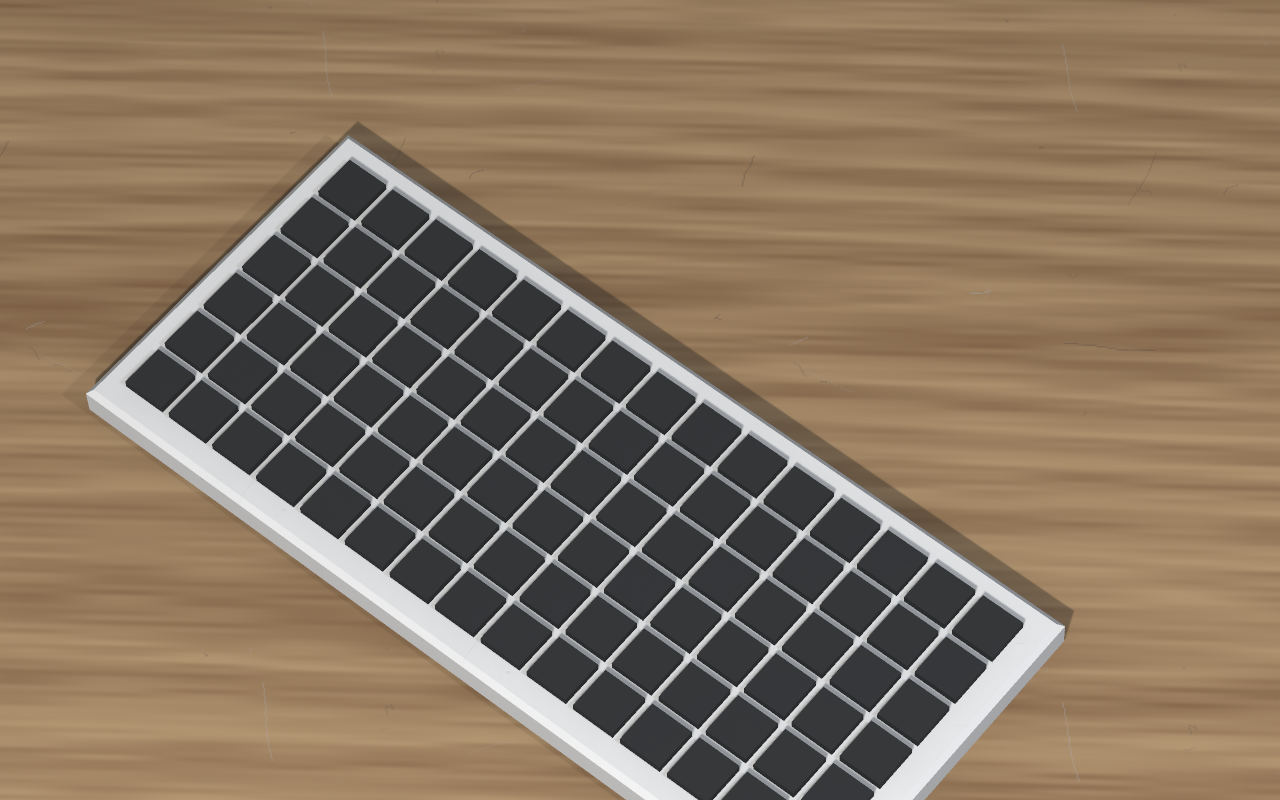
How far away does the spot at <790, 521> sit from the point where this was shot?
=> 1.61 m
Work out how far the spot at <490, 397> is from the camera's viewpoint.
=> 1.64 m
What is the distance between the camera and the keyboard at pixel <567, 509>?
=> 1.62 m
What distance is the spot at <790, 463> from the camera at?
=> 1.63 m
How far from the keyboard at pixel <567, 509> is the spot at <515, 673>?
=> 0.06 m
